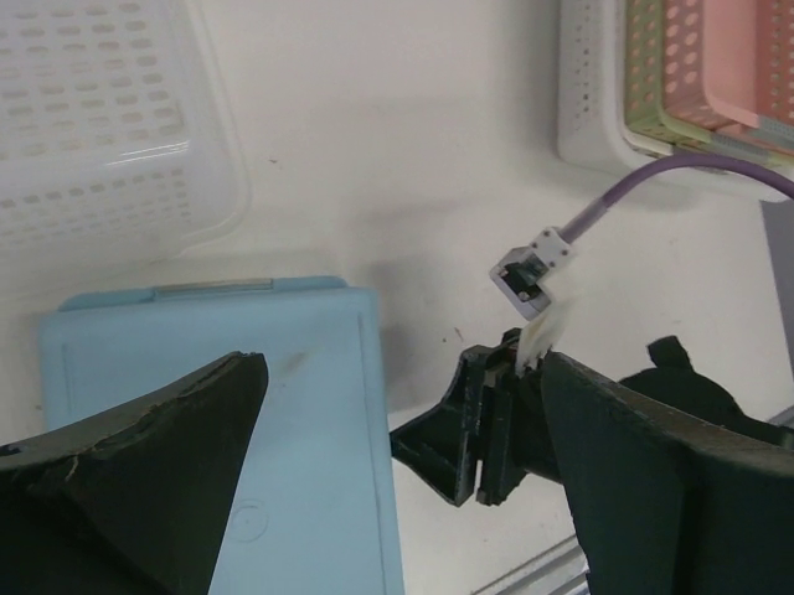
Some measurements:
The gap between the jaw tips and the perforated whitish tub near x=122, y=170 is about 20.2 centimetres.
